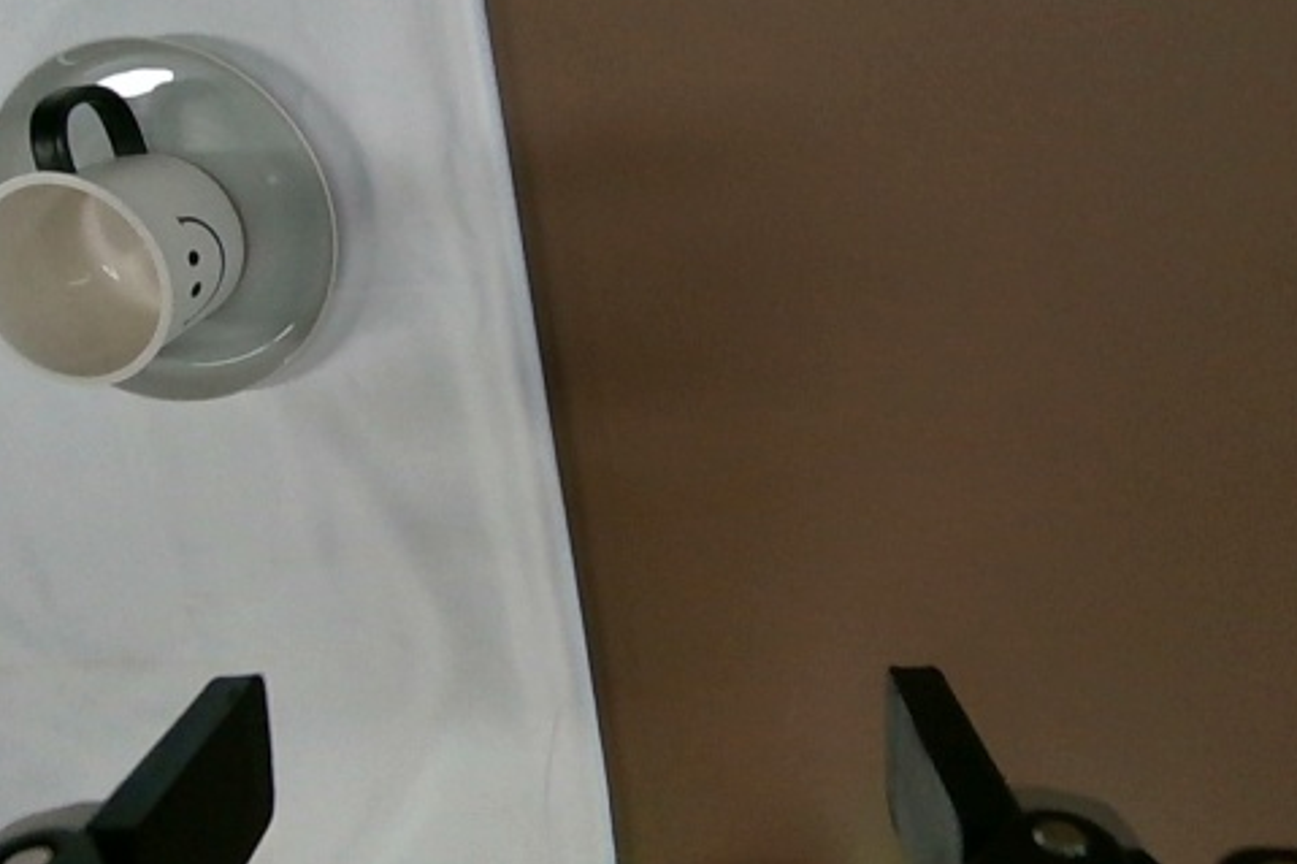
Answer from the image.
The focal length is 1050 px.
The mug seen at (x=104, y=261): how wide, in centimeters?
~9 centimeters
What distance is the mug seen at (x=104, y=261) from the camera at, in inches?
~20 inches
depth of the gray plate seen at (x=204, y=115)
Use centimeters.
~50 centimeters
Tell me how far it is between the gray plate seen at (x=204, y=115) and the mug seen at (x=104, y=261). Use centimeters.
~9 centimeters
